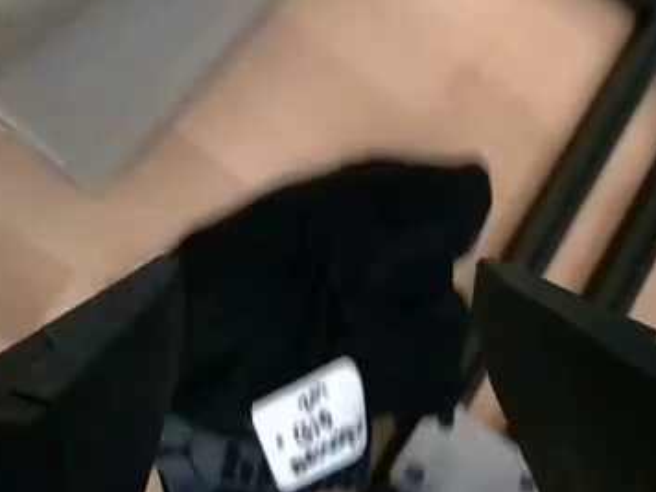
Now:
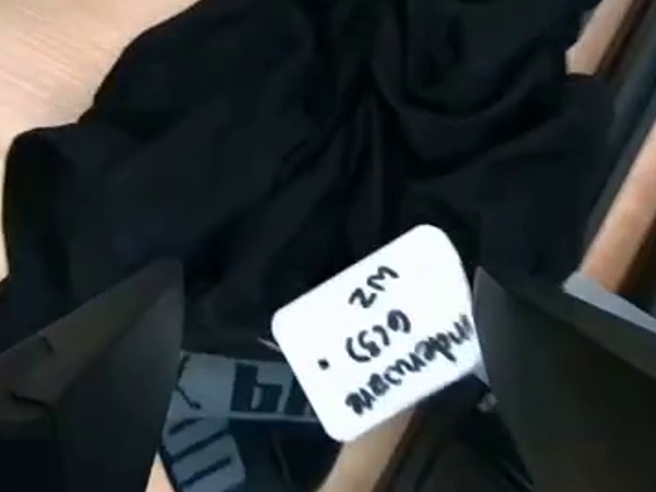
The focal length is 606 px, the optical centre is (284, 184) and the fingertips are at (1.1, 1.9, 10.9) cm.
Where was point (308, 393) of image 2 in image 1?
[269, 460]
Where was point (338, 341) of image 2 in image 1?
[289, 424]
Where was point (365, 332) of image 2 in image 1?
[305, 420]
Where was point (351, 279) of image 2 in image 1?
[299, 385]
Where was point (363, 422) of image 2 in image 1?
[300, 479]
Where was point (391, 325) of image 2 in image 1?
[320, 417]
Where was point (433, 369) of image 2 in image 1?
[341, 451]
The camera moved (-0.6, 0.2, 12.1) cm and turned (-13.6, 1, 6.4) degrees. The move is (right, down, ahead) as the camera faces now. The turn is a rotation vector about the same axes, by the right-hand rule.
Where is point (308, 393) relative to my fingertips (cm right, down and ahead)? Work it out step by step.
Match in image 1: (269, 460)
Lens distortion: small
Corrected for the turn = (269, 460) rotated by (13.6, -1, -6.4) degrees = (281, 301)
Disparity in y = 301 - 393 = -92 px
Pixels from centre = 301 - 184 = 117 px
Depth = (focal length * move down - pixels from centre * move ahead) / disparity = (606 * 0.2 - 117 * 12.1) / (-92) = (121.2 - 1415.7) / (-92) = -1294.5 / (-92) = 14.1 cm
Right of the camera = (x - centre x) * depth / focal length = (308 - 284) * 14.1 / 606 = 0.6 cm
Down from the camera = (y - centre y) * depth / focal length = (393 - 184) * 14.1 / 606 = 4.9 cm
Offset = (right, down, depth) - fingertips = (0.6, 4.9, 14.1) - (1.1, 1.9, 10.9) = (-0.5, 3.0, 3.2) cm
Between the fingers? no
